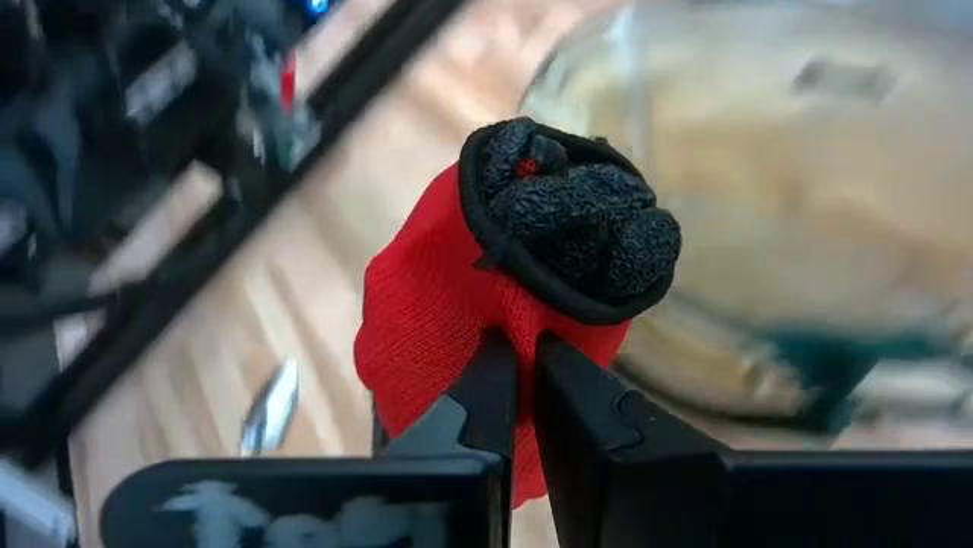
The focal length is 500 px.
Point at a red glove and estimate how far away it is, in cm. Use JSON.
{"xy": [532, 250], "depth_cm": 10.3}
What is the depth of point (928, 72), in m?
0.18
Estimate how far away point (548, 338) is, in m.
0.10
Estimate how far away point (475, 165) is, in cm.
10.9
